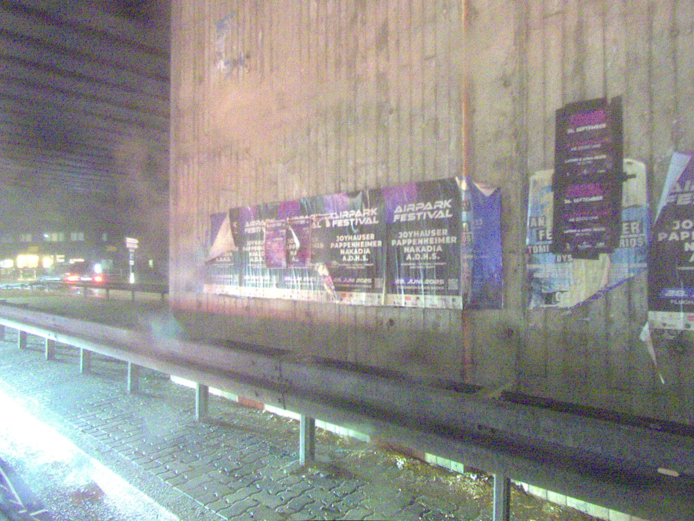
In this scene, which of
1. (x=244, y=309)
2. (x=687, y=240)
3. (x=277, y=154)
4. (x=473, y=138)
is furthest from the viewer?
(x=244, y=309)

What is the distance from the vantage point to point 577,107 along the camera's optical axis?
7.79 feet

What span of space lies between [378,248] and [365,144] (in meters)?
0.77

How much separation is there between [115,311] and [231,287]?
11117mm

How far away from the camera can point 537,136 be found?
2.49m

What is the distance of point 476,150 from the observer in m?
2.75

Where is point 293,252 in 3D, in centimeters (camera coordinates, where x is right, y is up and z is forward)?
(-45, 7, 370)

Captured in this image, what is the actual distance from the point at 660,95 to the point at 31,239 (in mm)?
71907

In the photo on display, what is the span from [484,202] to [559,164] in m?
0.49

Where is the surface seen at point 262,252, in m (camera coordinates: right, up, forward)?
(-0.77, 0.07, 3.91)

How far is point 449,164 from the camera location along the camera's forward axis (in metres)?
2.83

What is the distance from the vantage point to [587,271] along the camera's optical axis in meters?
2.32

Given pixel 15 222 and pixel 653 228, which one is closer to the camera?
pixel 653 228

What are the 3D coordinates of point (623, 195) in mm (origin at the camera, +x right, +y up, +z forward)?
(1391, 317, 2177)

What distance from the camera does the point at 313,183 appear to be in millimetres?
3611

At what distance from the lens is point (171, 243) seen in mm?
5000

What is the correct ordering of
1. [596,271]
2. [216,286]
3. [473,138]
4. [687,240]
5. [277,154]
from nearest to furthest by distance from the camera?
[687,240] < [596,271] < [473,138] < [277,154] < [216,286]

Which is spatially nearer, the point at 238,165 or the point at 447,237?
the point at 447,237

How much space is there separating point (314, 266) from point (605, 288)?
2061 millimetres

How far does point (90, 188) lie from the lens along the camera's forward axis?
63.1 ft

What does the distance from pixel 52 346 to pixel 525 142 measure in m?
7.99

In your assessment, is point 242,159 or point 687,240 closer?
point 687,240

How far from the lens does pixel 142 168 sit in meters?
15.8
